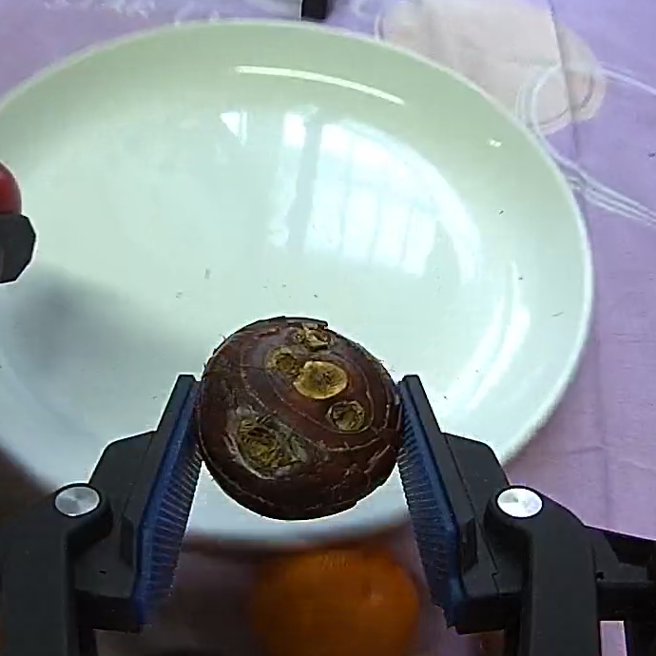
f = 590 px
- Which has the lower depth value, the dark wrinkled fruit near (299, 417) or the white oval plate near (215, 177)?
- The dark wrinkled fruit is closer to the camera.
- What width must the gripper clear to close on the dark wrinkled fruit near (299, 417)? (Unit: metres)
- Around 0.038 metres across.
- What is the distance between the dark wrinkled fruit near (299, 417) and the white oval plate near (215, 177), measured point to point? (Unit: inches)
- Estimated: 6.7 inches.
